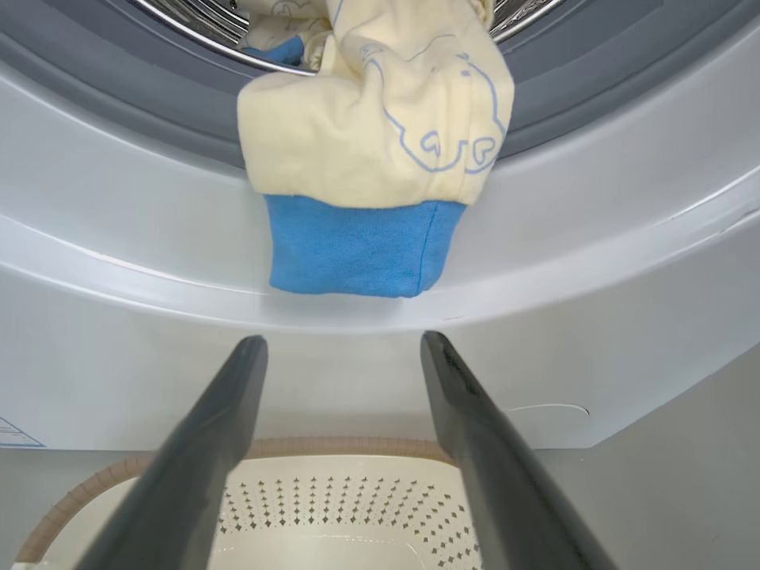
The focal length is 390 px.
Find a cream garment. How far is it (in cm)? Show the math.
Pixel: (371, 134)
Endpoints: (241, 148), (499, 148)
Apparent span = 499 − 241 = 258 px
Actual span ≈ 8.9 cm
Depth = focal length × actual span / apparent span = 390 × 8.9 / 258 = 13.5 cm
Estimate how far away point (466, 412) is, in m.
0.08
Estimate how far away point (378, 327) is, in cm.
20.8
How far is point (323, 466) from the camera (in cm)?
26.2
